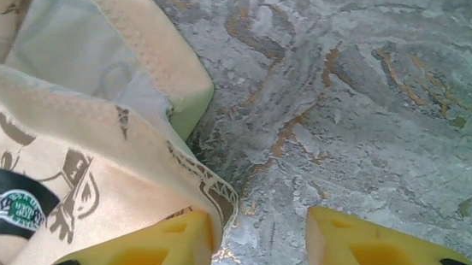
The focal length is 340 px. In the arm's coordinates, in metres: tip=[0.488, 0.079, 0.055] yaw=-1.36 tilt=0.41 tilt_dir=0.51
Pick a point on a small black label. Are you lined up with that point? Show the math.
Small black label: at (16, 203)
Where the gripper would land: (270, 185)
Gap right in the image ≈ -0.095 m
Gap up in the image ≈ -0.004 m
Image right, in the arm's axes = (cos(yaw), sin(yaw)) = (cos(-1.36), sin(-1.36)) = (0.209, -0.978)
Image up, in the arm's axes = (-sin(yaw), cos(yaw)) = (0.978, 0.209)
Move = gap right × image right + gap up × image up = -0.095 × (0.209, -0.978) + (-0.004) × (0.978, 0.209) = (-0.024, 0.092) m
Goal = tip + move = (0.488, 0.079) + (-0.024, 0.092) = (0.464, 0.171) m
Length of the move = √((-0.024)² + 0.092²) = 0.095 m
Lined up (within 0.02 m)? 0.095 ≥ 0.02, so no
